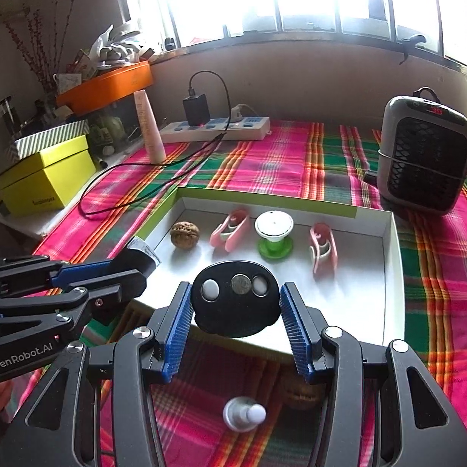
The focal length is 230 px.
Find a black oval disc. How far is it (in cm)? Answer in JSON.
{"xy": [235, 301], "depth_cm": 11.3}
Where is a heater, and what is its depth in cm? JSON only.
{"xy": [425, 161], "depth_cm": 18.1}
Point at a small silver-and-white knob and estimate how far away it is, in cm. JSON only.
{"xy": [244, 414], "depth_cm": 10.9}
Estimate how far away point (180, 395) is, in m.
0.138
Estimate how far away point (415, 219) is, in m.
0.217
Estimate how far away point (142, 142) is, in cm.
55.4
